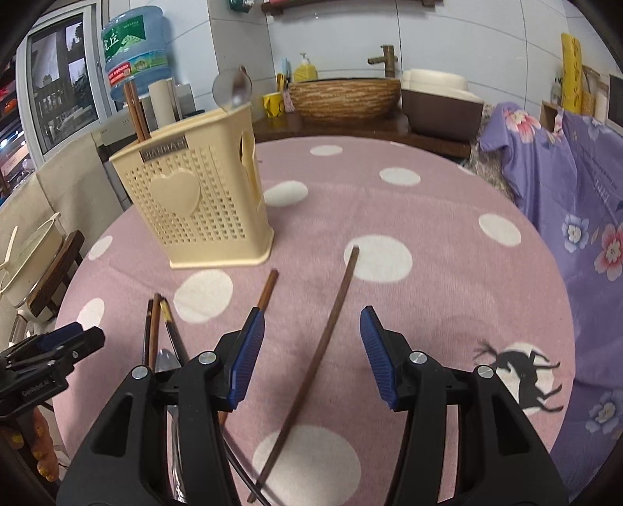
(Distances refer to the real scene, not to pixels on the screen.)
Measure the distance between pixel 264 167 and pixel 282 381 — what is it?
40.0cm

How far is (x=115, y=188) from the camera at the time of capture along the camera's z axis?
76.3 cm

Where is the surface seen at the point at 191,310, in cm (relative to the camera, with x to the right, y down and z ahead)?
(-12.0, 5.9, 21.2)

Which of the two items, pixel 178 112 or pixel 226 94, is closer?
pixel 226 94

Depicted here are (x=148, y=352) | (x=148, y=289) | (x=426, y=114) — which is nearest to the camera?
(x=148, y=352)

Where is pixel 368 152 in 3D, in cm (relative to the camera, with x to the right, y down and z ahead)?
(11.8, -20.6, 46.0)

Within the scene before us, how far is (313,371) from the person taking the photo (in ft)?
0.527

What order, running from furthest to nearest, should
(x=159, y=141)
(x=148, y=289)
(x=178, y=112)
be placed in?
(x=178, y=112), (x=148, y=289), (x=159, y=141)

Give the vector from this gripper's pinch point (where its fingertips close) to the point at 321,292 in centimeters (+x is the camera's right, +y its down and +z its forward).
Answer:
(0.8, 0.1, 8.5)

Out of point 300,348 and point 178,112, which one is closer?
point 300,348

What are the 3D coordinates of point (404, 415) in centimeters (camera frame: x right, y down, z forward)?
(6.3, 11.1, 12.6)

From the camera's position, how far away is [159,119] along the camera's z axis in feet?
1.874

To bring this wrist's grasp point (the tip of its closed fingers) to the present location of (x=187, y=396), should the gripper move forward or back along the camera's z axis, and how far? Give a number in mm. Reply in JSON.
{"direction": "back", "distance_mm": 75}

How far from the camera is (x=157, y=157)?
16.2 centimetres

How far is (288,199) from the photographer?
0.343 metres

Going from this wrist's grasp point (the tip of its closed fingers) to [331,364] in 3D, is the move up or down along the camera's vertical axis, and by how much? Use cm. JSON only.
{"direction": "down", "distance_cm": 4.8}

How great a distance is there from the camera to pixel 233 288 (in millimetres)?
229

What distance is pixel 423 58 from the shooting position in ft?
2.194

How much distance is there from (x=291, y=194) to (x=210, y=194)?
17.6 centimetres

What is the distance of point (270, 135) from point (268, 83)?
0.455 m

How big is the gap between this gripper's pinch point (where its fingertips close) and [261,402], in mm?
83

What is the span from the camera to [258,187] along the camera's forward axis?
0.235 m

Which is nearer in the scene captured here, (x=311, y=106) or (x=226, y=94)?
(x=226, y=94)

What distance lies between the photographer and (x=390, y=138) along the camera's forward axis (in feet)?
1.852

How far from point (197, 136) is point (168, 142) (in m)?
0.029

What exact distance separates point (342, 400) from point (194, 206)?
202 millimetres

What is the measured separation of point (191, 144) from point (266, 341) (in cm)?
16.9
